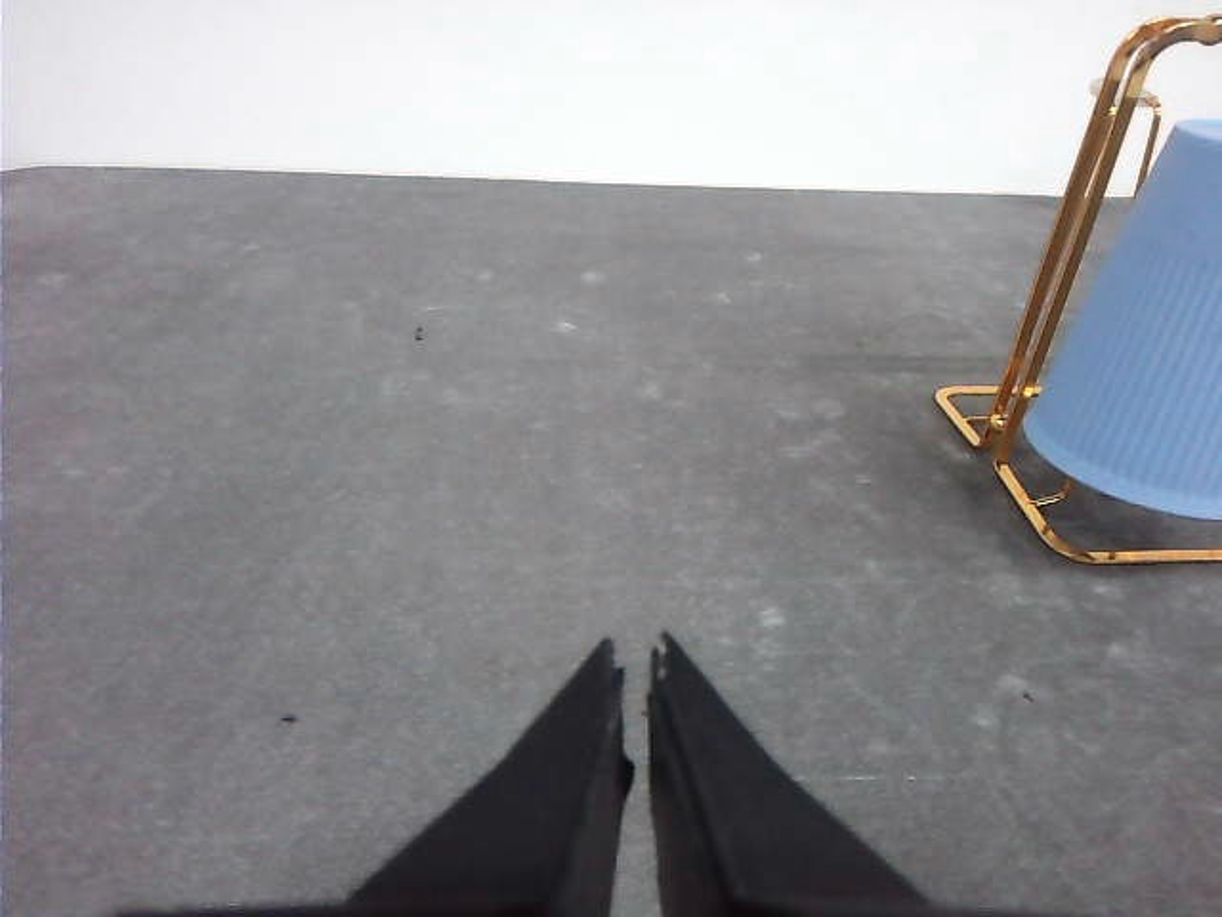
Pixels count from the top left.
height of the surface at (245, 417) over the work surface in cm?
0.0 centimetres

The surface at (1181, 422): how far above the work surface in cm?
7.3 centimetres

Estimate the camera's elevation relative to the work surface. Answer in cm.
20.6 centimetres

